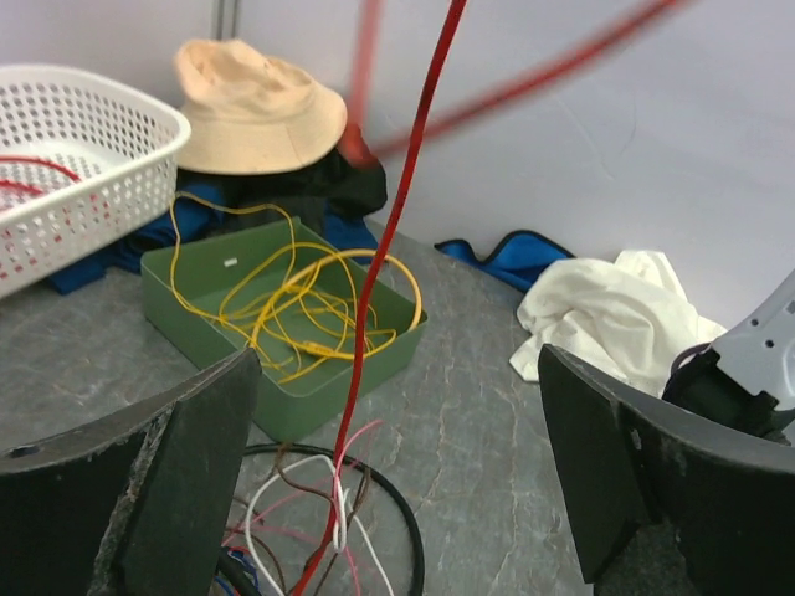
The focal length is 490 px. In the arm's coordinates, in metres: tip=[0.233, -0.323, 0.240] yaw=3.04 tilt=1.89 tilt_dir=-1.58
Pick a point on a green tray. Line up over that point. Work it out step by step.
Green tray: at (291, 409)
Where the gripper would land: below the image
Error right in the image: about -0.038 m
Error up in the image: about 0.142 m
Image right, in the arm's axes = (cos(yaw), sin(yaw)) = (cos(3.04), sin(3.04)) = (-0.995, 0.101)
Image up, in the arm's axes = (-sin(yaw), cos(yaw)) = (-0.101, -0.995)
Move = error right * image right + error up * image up = -0.038 * (-0.995, 0.101) + 0.142 * (-0.101, -0.995) = (0.023, -0.145) m
Target = tip + move = (0.233, -0.323) + (0.023, -0.145) = (0.256, -0.468) m
Length of the move = sqrt(0.023^2 + (-0.145)^2) = 0.147 m
Lined up to begin with (within 0.02 m)? 0.147 >= 0.02, so no
